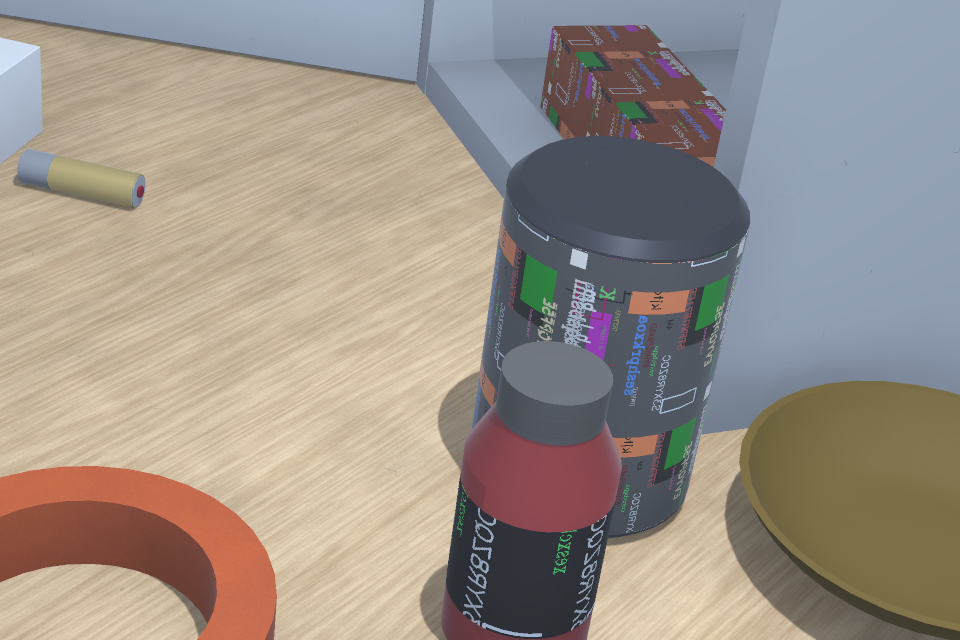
closer one (the spot at 817,194, the bottle at 534,501) = the bottle at 534,501
the battery at 81,178 camera range = 65.4 cm
the can at 622,295 camera distance = 46.3 cm
spatial distance the battery at 81,178 to the bottle at 534,501 = 30.5 cm
the spot at 95,167 depth estimate = 65.6 cm
the spot at 768,574 camera range = 51.2 cm
